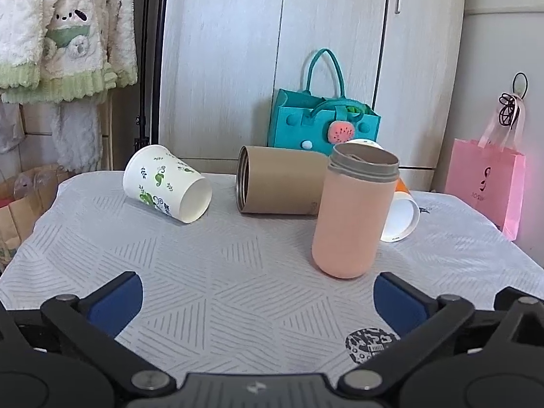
Copying the photo's arrangement of the pink cup at <352, 214> and the white leaf-print paper cup at <168, 190> onto a shelf, which side would the white leaf-print paper cup at <168, 190> occupy, right or left?
Answer: left
Gust hitting the pink bag at <485, 187> on its centre-facing side: would it move left or right in the photo?
Answer: right
If the arm was aimed at the tan cylinder cup at <279, 187> but stopped at the white leaf-print paper cup at <168, 190>, on which side of its target did it miss, left or right?
Answer: left
